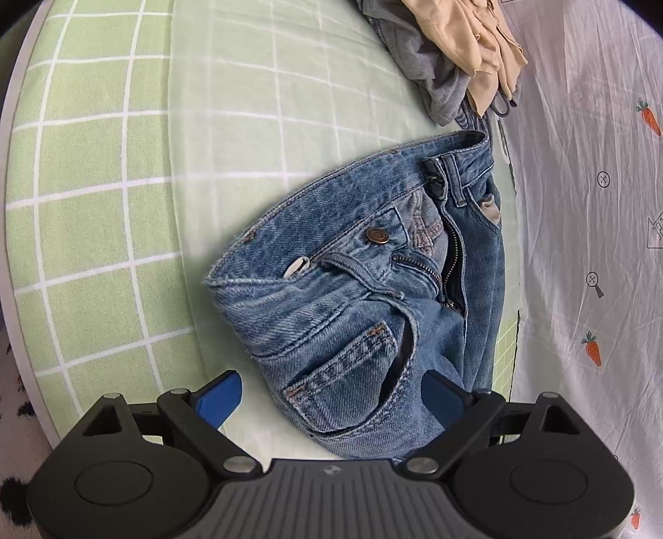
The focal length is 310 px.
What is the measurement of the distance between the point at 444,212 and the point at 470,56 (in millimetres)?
169

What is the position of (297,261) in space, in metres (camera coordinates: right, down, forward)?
(-0.019, -0.021, 0.174)

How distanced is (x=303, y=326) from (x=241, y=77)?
15.5 centimetres

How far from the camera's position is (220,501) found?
47mm

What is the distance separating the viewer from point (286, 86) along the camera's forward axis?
0.17 m

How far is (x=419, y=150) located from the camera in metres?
0.24

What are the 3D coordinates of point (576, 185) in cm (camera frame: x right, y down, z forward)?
(45.3, -20.9, 40.6)

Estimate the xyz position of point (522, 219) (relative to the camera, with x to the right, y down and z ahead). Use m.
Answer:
(0.373, -0.155, 0.505)

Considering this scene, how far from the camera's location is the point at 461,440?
67 millimetres

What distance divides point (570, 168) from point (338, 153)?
49.8 cm

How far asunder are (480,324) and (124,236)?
12.05 inches

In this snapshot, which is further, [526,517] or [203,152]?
[203,152]

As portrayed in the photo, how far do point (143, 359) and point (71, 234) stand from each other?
0.07 m

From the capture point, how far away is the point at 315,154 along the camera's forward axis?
0.19 meters

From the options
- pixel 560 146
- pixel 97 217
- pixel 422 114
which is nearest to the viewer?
pixel 97 217

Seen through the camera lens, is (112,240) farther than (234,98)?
No

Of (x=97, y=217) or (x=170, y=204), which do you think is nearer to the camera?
(x=97, y=217)

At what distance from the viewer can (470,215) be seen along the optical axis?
0.27 m

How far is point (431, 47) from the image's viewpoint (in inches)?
8.57

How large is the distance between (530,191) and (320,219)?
1.697 ft

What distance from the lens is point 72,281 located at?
0.10 meters

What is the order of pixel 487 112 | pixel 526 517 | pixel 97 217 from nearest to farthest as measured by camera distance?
pixel 526 517
pixel 97 217
pixel 487 112

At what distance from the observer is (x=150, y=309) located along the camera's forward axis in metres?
0.13
